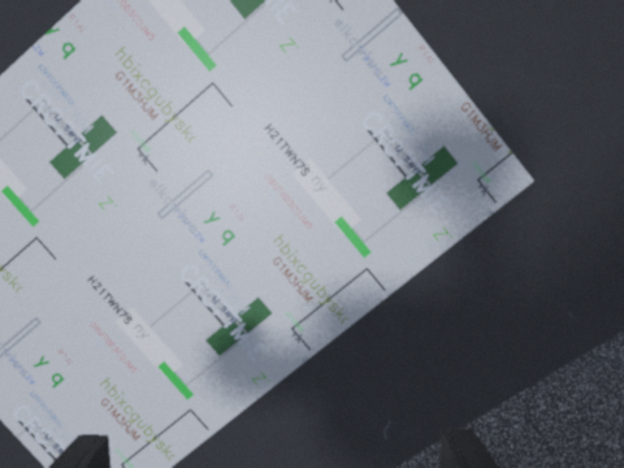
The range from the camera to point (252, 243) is 29.7 centimeters.
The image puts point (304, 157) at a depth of 29.1 centimeters.
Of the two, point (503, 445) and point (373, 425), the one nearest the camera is point (373, 425).
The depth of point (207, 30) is 28.2 centimeters.
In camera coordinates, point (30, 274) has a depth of 29.8 centimeters.
